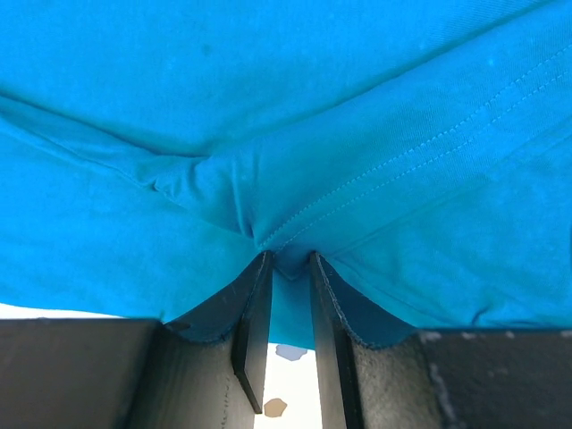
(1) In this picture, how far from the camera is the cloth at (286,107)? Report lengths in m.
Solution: That's 0.135 m.
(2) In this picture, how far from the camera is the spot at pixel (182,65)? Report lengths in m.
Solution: That's 0.133 m.
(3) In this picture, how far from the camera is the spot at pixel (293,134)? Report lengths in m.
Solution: That's 0.126 m.
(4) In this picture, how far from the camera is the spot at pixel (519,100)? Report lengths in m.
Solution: That's 0.122 m.
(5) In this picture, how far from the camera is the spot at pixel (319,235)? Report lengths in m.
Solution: That's 0.145 m.
